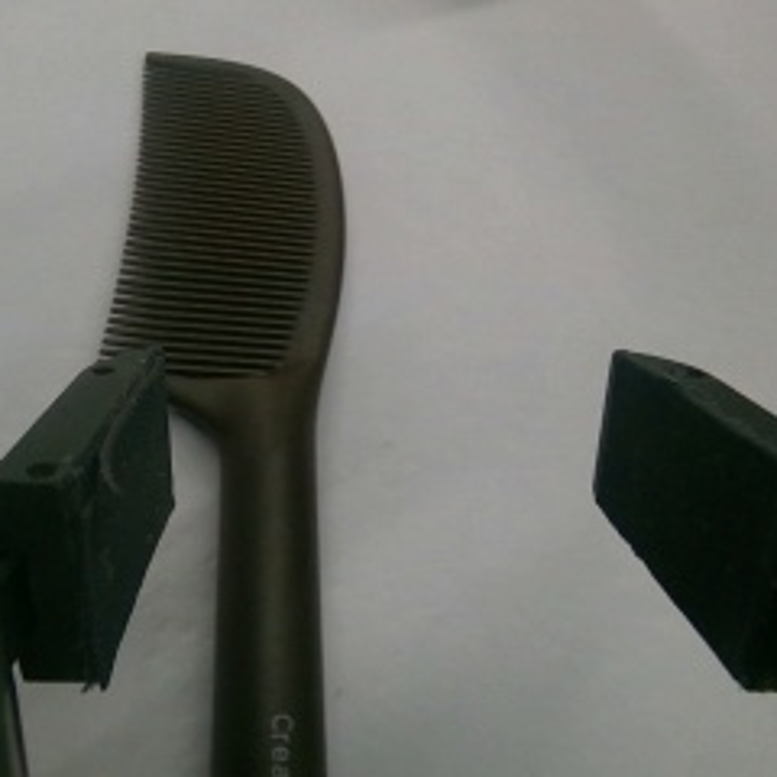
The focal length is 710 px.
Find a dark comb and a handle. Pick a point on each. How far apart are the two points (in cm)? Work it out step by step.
Dark comb: pixel (231, 276), depth ≈ 16.2 cm
Handle: pixel (270, 655), depth ≈ 11.7 cm
Gap across the image ≈ 7.1 cm
Depth gap = 16.2 - 11.7 = 4.5 cm
Distance = sqrt(gap across the image^2 + depth gap^2) = sqrt(7.1^2 + 4.5^2) = 8.4 cm
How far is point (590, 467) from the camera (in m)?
0.172
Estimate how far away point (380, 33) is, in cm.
22.4
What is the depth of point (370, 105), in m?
0.208
